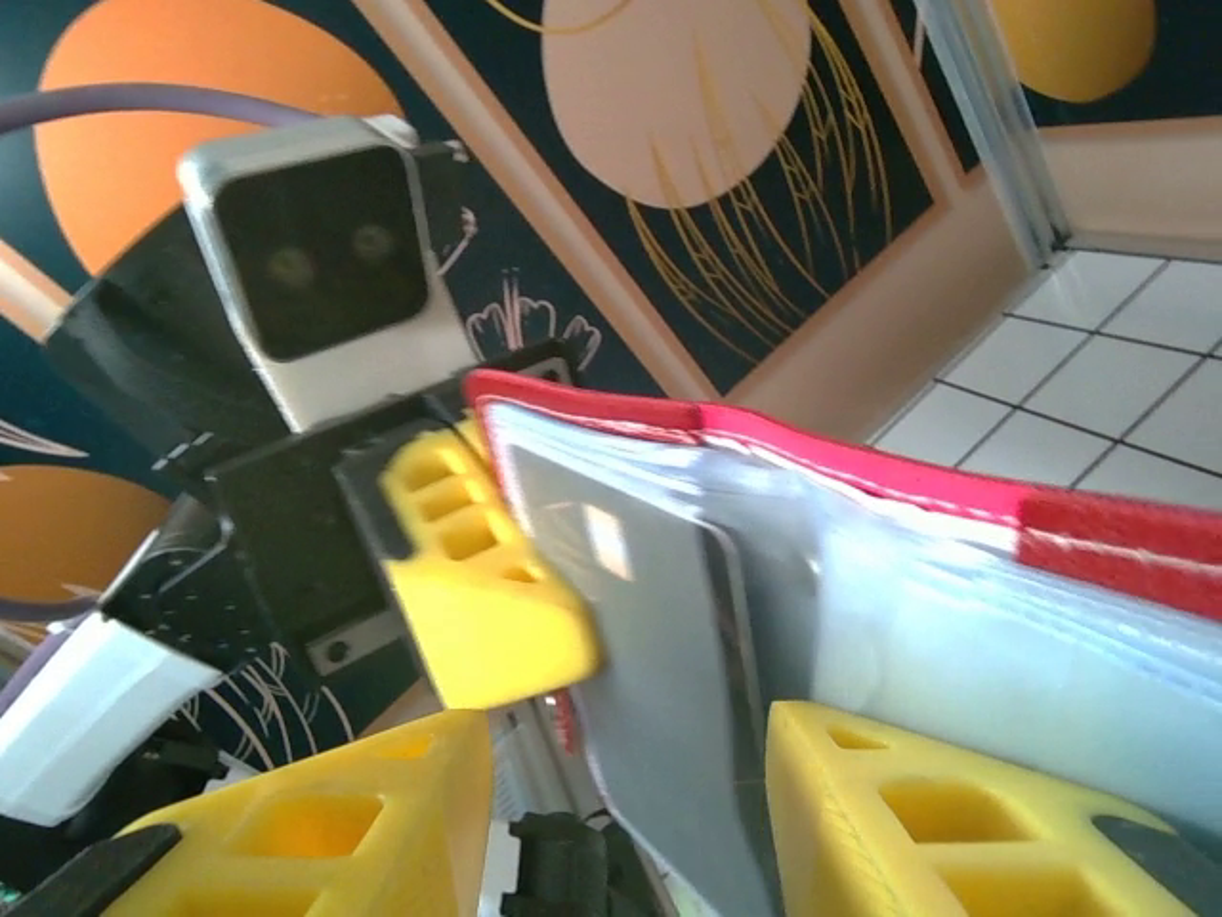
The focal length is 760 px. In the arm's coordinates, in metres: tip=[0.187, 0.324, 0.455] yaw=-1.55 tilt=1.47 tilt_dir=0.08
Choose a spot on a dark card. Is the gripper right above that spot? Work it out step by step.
Dark card: pixel (667, 669)
Going straight down, the gripper lands at: (737, 845)
Offset right in the picture: about 0.002 m
Offset up in the picture: about 0.017 m
Picture right, in the arm's axes = (cos(yaw), sin(yaw)) = (cos(-1.55), sin(-1.55)) = (0.021, -1.000)
Picture up, in the arm's axes = (-sin(yaw), cos(yaw)) = (1.000, 0.021)
Move = offset right * picture right + offset up * picture up = 0.002 * (0.021, -1.000) + 0.017 * (1.000, 0.021) = (0.017, -0.002) m
Goal = tip + move = (0.187, 0.324) + (0.017, -0.002) = (0.204, 0.322) m
Length of the move = sqrt(0.017^2 + (-0.002)^2) = 0.017 m
Lined up (within 0.02 m)? 0.017 < 0.02, so yes
